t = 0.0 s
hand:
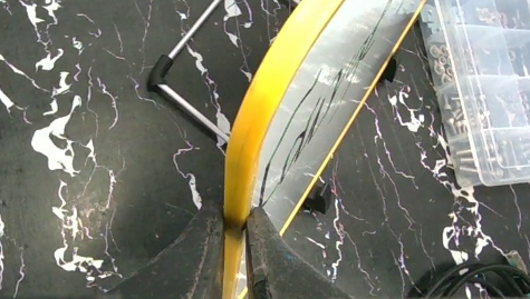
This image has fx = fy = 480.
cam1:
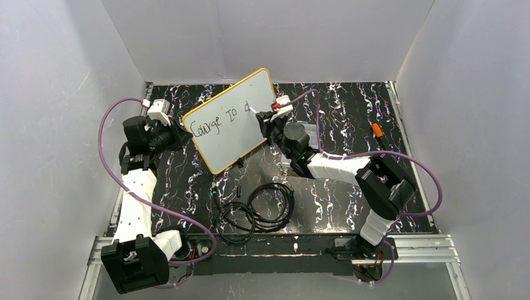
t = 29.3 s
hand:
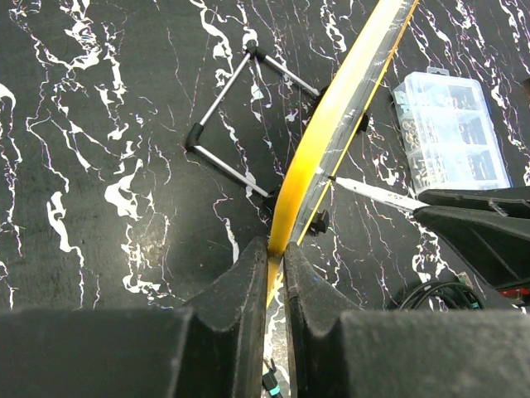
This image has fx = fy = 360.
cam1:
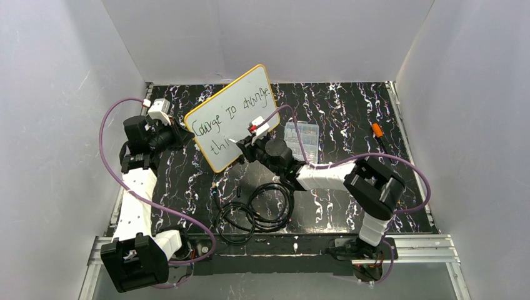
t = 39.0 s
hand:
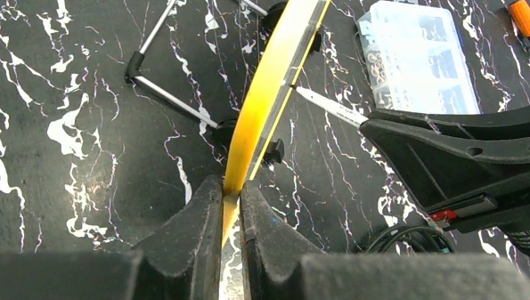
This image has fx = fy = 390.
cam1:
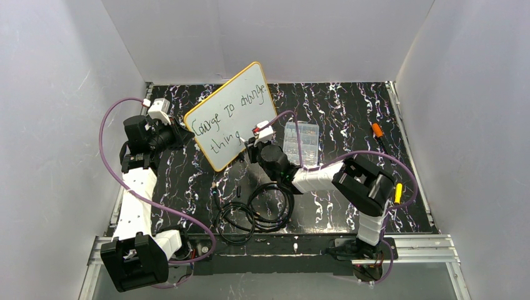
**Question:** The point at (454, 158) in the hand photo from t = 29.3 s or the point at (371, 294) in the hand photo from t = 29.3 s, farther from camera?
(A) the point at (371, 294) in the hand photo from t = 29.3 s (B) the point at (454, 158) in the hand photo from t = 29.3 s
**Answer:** B

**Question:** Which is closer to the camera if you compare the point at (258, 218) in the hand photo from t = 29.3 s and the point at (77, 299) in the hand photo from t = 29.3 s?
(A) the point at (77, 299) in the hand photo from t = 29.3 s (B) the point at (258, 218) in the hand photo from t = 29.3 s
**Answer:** A

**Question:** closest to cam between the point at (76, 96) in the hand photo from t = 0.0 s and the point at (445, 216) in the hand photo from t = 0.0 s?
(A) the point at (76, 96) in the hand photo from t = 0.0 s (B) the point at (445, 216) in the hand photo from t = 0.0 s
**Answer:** A

